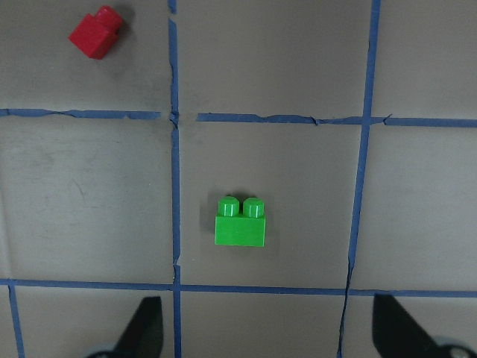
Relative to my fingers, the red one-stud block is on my left.
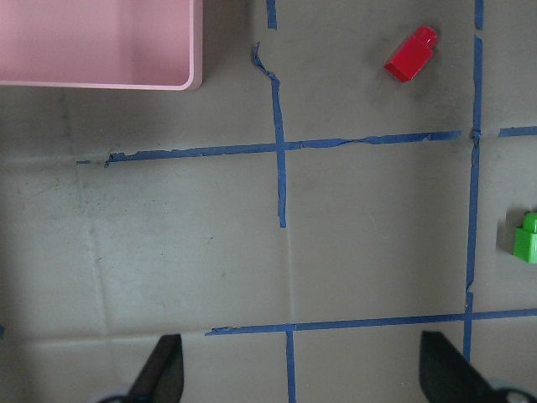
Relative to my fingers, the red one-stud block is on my right.
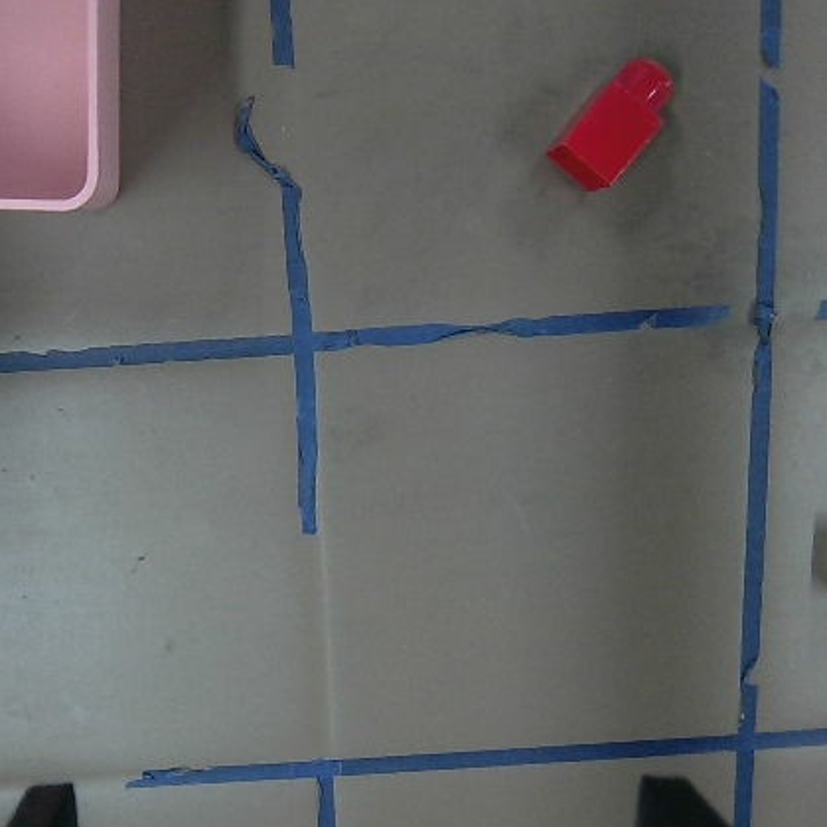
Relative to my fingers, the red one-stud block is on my right.
